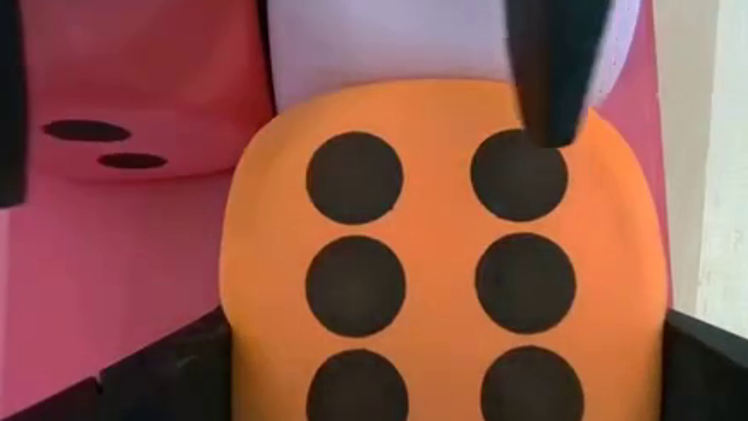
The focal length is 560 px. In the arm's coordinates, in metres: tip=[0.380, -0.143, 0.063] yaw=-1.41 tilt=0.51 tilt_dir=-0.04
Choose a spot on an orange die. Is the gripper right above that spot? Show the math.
Orange die: pixel (437, 272)
Going straight down, the gripper lands at: (446, 329)
Gap right in the image ≈ -0.002 m
Gap up in the image ≈ 0.011 m
Image right, in the arm's axes = (cos(yaw), sin(yaw)) = (cos(-1.41), sin(-1.41)) = (0.160, -0.987)
Image up, in the arm's axes = (-sin(yaw), cos(yaw)) = (0.987, 0.160)
Move = gap right * image right + gap up * image up = -0.002 * (0.160, -0.987) + 0.011 * (0.987, 0.160) = (0.011, 0.004) m
Goal = tip + move = (0.380, -0.143) + (0.011, 0.004) = (0.391, -0.139) m
Length of the move = sqrt(0.011^2 + 0.004^2) = 0.012 m
Lined up (within 0.02 m)? 0.012 < 0.02, so yes
